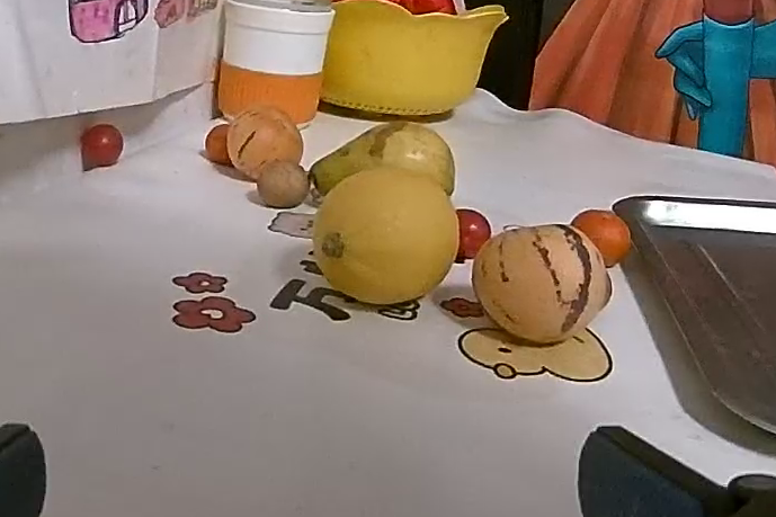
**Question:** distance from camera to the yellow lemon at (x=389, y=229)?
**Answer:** approximately 31.5 cm

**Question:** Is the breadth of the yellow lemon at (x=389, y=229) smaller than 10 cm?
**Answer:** yes

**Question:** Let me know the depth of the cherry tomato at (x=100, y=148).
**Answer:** approximately 46.2 cm

